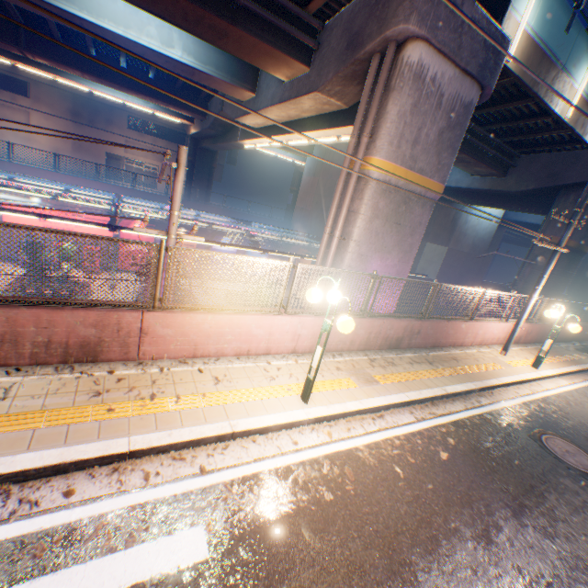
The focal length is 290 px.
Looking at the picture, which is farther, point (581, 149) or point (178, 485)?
point (581, 149)

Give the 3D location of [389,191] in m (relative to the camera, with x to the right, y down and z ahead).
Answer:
(2.80, -3.01, 8.65)

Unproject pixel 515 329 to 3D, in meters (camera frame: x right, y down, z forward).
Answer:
(8.15, 1.30, 10.80)

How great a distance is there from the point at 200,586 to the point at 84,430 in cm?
235

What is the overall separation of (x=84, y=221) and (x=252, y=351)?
1036cm

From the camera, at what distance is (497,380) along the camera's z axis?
873cm

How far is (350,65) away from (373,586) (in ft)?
36.4

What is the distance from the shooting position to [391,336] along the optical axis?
28.3ft

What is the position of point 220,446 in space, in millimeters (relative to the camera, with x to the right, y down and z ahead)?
(-1102, 2265, 4379)

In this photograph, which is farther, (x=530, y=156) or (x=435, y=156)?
(x=530, y=156)

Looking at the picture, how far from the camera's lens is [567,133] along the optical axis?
43.8 feet

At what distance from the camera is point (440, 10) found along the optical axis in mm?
7105

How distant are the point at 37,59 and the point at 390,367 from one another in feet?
92.1

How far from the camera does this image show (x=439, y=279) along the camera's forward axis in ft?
89.4

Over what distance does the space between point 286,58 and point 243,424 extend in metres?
11.3

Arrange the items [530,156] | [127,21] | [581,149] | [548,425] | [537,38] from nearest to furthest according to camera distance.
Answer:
[548,425], [537,38], [127,21], [581,149], [530,156]

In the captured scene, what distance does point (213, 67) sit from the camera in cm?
1344

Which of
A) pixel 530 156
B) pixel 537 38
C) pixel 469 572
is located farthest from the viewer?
pixel 530 156

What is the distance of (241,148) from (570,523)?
26.5 meters

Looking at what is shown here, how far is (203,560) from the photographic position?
3.04m

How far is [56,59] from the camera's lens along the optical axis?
736 inches

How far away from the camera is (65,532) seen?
9.76 ft
